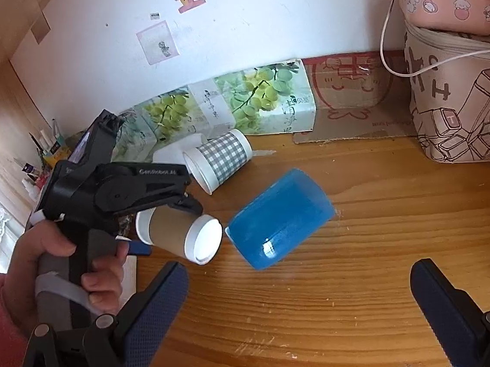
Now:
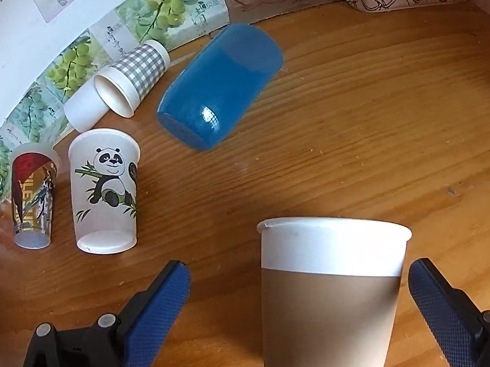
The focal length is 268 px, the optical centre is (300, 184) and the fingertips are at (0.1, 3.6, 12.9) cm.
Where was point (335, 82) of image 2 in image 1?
[370, 242]
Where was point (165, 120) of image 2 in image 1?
[231, 237]
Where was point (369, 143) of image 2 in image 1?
[366, 310]
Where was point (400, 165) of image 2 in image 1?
[380, 335]
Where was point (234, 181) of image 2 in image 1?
[266, 298]
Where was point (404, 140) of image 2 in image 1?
[393, 316]
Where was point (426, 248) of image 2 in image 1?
out of view
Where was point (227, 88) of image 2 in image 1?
[285, 225]
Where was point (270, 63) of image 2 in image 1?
[320, 217]
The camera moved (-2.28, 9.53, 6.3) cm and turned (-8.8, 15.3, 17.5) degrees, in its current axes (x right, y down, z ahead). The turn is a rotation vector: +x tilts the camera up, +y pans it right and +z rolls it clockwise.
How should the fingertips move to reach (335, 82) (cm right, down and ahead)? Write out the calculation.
Match in image 1: (370, 242)
Lens distortion: too large to triangulate
Depth by eye: about 22.2 cm
Right of the camera: about 3.0 cm
Down from the camera: about -9.0 cm
From the fingertips = (right, down, depth) - fingertips = (3.0, -9.0, 22.2) - (0.1, 3.6, 12.9) = (2.9, -12.6, 9.3) cm
Between the fingers? no
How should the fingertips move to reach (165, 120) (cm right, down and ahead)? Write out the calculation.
Match in image 1: (231, 237)
Lens distortion: too large to triangulate
Depth by eye: about 18.4 cm
Right of the camera: about -10.4 cm
Down from the camera: about -5.0 cm
From the fingertips = (right, down, depth) - fingertips = (-10.4, -5.0, 18.4) - (0.1, 3.6, 12.9) = (-10.5, -8.6, 5.5) cm
Between the fingers? no
